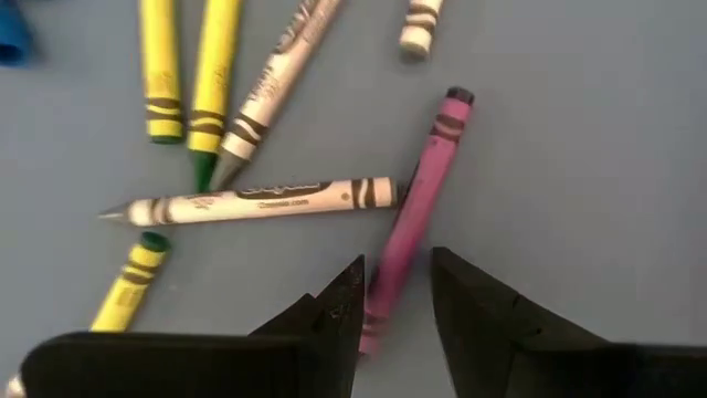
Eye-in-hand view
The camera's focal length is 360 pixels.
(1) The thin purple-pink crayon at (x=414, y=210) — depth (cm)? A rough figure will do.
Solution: 10 cm
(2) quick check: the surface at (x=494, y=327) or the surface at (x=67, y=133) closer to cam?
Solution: the surface at (x=494, y=327)
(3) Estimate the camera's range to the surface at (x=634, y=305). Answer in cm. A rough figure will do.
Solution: 11 cm
